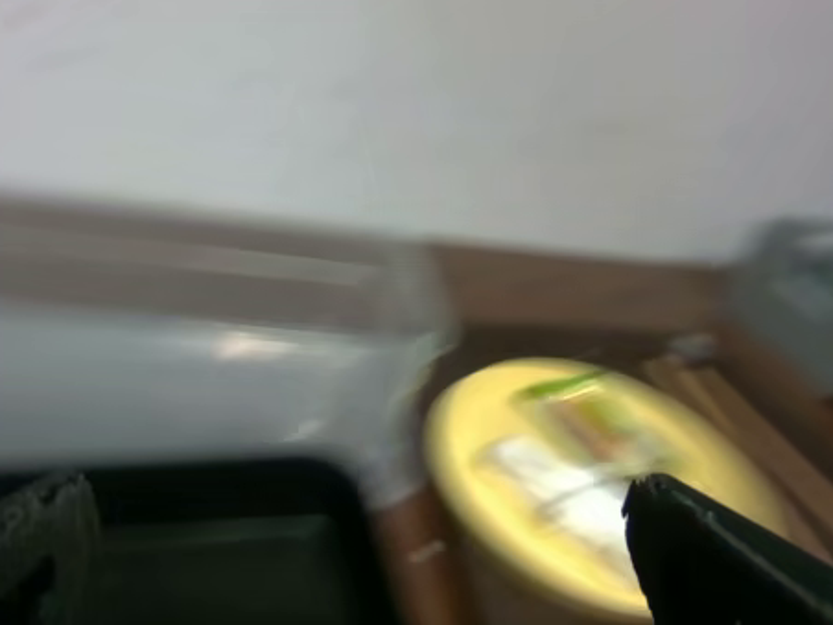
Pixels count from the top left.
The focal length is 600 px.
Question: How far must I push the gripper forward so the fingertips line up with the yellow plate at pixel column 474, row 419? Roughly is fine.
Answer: around 23 centimetres

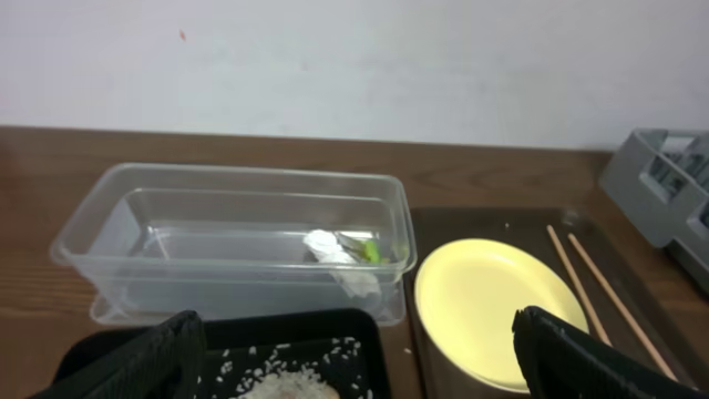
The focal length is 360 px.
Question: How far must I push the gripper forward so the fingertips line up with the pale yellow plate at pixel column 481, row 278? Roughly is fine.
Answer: around 27 centimetres

